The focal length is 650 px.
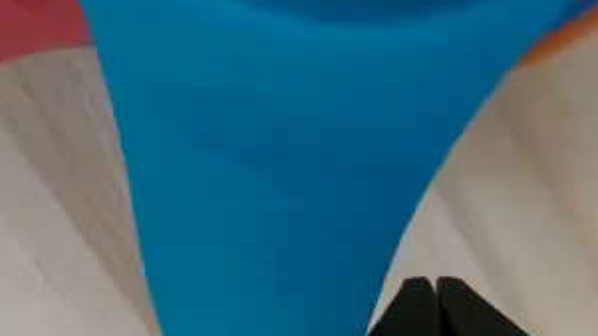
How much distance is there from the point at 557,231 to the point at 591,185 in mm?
12

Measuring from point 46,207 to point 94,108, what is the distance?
0.03 metres

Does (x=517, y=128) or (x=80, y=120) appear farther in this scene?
(x=80, y=120)

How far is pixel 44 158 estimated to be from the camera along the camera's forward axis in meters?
0.17

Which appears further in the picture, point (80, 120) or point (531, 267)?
point (80, 120)

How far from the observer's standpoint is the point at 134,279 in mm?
170

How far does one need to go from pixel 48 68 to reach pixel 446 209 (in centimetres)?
9.6

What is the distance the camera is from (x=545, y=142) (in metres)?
0.12

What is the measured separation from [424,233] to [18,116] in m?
0.10

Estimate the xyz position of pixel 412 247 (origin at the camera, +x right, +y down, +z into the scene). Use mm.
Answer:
(26, 18, 143)

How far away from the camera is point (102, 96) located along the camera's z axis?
0.504 ft

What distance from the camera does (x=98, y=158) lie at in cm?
16.0

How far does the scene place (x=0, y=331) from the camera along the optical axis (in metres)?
0.19

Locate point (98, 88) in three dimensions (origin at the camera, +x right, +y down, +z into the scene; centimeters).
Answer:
(-4.5, -1.8, 15.3)

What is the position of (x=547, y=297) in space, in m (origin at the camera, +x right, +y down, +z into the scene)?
(0.055, 0.029, 0.137)

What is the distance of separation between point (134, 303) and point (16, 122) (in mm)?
53

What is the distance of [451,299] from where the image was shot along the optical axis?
0.305 feet

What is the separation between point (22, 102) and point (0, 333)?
73 mm

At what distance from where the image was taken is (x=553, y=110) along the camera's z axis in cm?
12.2

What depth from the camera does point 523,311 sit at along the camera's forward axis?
0.458ft
